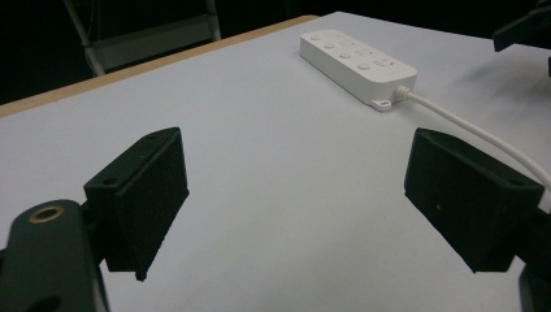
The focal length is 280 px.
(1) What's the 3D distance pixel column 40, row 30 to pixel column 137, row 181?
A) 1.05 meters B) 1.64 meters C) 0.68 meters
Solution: B
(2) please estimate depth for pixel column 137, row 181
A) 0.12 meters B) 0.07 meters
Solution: B
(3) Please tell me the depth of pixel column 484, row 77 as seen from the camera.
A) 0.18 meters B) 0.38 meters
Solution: B
